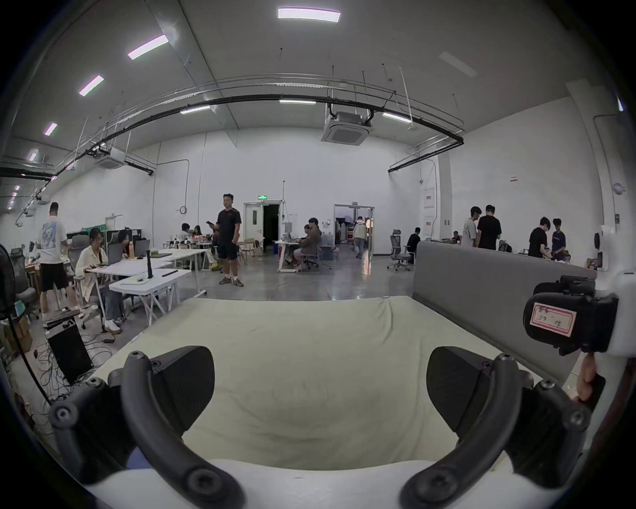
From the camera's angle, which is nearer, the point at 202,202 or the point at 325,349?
the point at 325,349

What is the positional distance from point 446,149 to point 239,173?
726.6cm

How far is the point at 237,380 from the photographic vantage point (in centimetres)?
58.7

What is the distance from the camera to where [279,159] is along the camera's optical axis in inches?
262.94

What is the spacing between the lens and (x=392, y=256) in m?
5.07

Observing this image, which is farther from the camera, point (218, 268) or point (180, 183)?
point (180, 183)

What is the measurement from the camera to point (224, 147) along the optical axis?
20.493 ft

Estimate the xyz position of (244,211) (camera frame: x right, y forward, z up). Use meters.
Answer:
(-2.822, 6.760, 1.657)

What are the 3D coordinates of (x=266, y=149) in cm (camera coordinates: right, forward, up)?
(-206.0, 653.7, 415.7)

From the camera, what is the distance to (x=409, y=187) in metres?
7.60

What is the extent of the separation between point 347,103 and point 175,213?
7438 millimetres

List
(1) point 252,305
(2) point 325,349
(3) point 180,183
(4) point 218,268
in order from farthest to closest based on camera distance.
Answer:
(3) point 180,183
(4) point 218,268
(1) point 252,305
(2) point 325,349

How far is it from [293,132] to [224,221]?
554.3 centimetres

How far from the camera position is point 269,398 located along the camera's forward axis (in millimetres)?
526

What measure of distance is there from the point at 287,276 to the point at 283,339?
3.44 m

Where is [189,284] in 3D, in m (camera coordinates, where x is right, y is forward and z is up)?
(-2.639, 3.256, -0.593)

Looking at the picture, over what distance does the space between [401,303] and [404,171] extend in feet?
26.27

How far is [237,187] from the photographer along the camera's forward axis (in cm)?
659.7

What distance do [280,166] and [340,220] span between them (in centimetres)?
327.3

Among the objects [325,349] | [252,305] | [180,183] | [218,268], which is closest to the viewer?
[325,349]

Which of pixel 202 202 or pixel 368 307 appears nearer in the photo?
pixel 368 307

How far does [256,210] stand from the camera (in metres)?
6.86

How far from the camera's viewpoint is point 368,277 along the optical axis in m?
4.33
